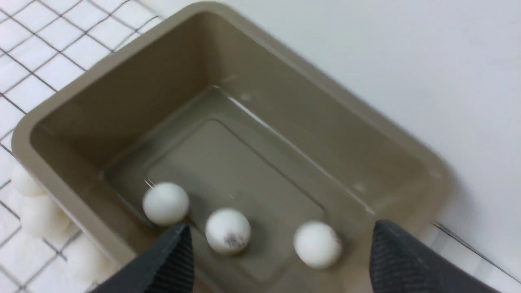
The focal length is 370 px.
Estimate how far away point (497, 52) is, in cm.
21.4
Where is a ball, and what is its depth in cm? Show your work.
Pixel: (317, 242)
Opposite edges: (299, 226), (335, 262)
Size in pixels = √((335 - 299)² + (262 - 226)²) = 51 px
True size ≈ 4.1 cm
Depth = focal length × true size / size in pixels = 370 × 4.1 / 51 = 29.7 cm
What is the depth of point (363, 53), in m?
0.292
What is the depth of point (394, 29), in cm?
25.6
